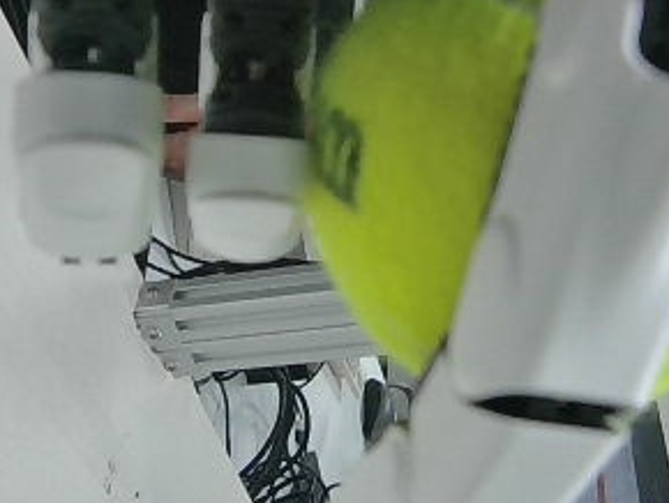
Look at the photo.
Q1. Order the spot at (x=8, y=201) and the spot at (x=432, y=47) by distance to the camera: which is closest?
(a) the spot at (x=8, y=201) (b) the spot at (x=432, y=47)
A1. (b)

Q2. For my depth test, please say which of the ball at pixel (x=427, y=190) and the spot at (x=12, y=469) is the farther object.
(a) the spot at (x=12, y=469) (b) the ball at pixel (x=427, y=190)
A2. (a)

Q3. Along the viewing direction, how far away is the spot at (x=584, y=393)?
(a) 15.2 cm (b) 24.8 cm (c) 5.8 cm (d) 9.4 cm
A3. (d)

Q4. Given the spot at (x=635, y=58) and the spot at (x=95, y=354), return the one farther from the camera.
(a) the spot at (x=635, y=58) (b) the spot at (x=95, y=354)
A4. (b)

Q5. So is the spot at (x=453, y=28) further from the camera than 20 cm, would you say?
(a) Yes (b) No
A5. (b)

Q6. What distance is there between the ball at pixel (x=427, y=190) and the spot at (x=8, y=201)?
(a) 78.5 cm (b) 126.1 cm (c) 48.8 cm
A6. (c)

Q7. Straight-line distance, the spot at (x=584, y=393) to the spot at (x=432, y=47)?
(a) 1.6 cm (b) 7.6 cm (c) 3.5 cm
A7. (c)

